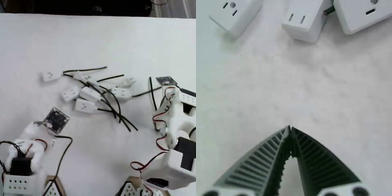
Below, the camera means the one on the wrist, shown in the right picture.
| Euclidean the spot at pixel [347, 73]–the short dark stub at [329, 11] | 50 millimetres |
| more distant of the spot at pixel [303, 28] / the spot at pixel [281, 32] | the spot at pixel [281, 32] |
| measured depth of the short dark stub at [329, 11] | 142 millimetres |
